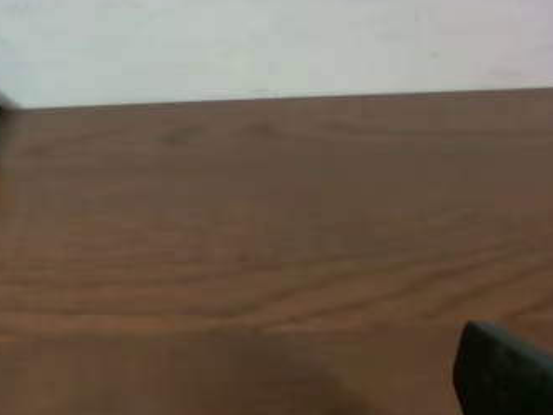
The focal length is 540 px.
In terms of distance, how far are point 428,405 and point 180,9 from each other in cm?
43.2

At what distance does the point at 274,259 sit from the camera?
38.5 cm

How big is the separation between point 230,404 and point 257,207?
0.183 metres

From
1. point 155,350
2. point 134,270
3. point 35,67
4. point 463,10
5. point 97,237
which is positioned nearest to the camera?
point 155,350

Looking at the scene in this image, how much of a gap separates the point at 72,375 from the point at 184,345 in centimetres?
6.5

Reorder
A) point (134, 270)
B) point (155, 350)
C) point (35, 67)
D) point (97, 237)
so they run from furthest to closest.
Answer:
point (35, 67) → point (97, 237) → point (134, 270) → point (155, 350)

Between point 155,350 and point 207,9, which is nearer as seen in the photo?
point 155,350

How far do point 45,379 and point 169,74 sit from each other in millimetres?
386

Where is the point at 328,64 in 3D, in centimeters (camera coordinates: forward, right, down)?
(61.0, 5.5, -15.8)

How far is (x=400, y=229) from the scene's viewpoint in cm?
42.5

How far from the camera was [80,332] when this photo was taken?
1.026 feet

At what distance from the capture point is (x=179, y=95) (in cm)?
59.8

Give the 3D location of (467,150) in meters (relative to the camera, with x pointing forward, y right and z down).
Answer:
(0.538, 0.171, -0.053)

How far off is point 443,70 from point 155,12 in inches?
12.82

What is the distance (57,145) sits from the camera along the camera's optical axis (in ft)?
1.650

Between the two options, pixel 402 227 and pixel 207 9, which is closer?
pixel 402 227

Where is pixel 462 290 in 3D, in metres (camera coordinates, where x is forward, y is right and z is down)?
(0.374, 0.115, 0.052)

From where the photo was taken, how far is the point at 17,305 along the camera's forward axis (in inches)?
12.80

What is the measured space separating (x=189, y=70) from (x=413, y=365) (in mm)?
394

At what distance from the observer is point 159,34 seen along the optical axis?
556 mm

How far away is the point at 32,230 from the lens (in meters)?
0.389

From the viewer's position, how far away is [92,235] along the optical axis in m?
0.391
